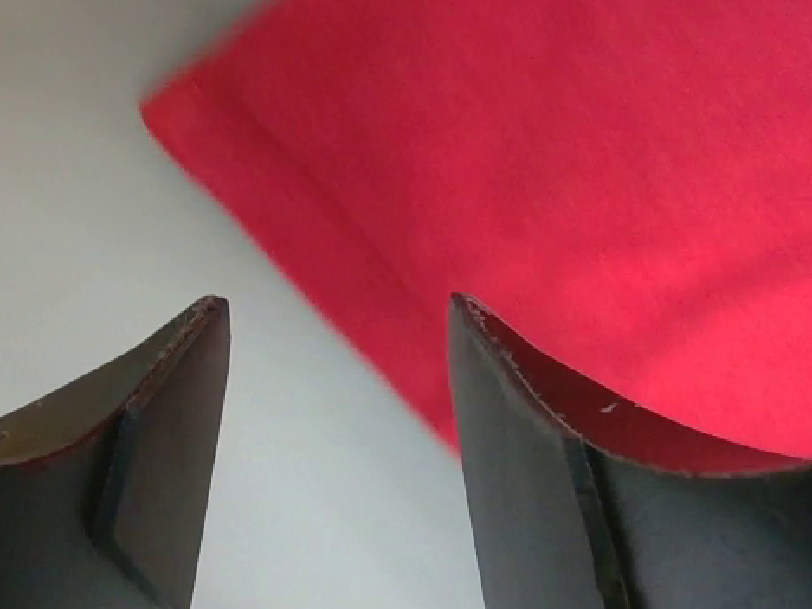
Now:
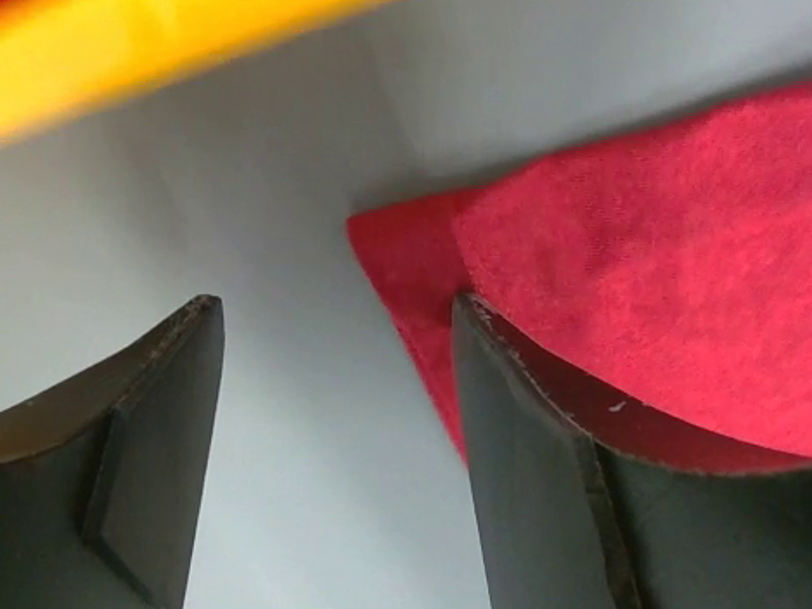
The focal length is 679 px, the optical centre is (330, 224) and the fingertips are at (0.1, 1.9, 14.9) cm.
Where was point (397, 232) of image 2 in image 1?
[189, 108]
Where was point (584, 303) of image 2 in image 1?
[373, 150]
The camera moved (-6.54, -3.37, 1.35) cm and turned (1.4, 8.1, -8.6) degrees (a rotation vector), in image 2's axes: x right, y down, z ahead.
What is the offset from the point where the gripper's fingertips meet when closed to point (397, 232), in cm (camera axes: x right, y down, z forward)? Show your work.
In image 1: (189, 108)
Lens distortion: small
Corrected for the turn = (189, 108) rotated by (-1.4, -8.1, 8.6) degrees = (105, 93)
Shift in x = 105 - 397 = -292 px
Pixels from centre = 105 - 330 = -225 px
Depth = (focal length · move right - pixels from centre · move ahead) / shift = (679 · (-6.54) - (-225) · 1.35) / (-292) = (-4440.66 - (-303.75)) / (-292) = -4136.91 / (-292) = 14.2 cm
Right of the camera = (x - centre x) · depth / focal length = (397 - 330) · 14.2 / 679 = 1.4 cm
Down from the camera = (y - centre y) · depth / focal length = (232 - 224) · 14.2 / 679 = 0.2 cm
From the fingertips = (right, down, depth) - fingertips = (1.4, 0.2, 14.2) - (0.1, 1.9, 14.9) = (1.3, -1.7, -0.7) cm
Between the fingers? maybe
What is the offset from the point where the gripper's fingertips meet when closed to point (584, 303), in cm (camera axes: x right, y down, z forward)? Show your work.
In image 1: (373, 150)
Lens distortion: small
Corrected for the turn = (373, 150) rotated by (-1.4, -8.1, 8.6) degrees = (287, 167)
Shift in x = 287 - 584 = -297 px
Pixels from centre = 287 - 330 = -43 px
Depth = (focal length · move right - pixels from centre · move ahead) / shift = (679 · (-6.54) - (-43) · 1.35) / (-297) = (-4440.66 - (-58.05)) / (-297) = -4382.61 / (-297) = 14.8 cm
Right of the camera = (x - centre x) · depth / focal length = (584 - 330) · 14.8 / 679 = 5.5 cm
Down from the camera = (y - centre y) · depth / focal length = (303 - 224) · 14.8 / 679 = 1.7 cm
From the fingertips = (right, down, depth) - fingertips = (5.5, 1.7, 14.8) - (0.1, 1.9, 14.9) = (5.4, -0.2, -0.1) cm
Between the fingers? no
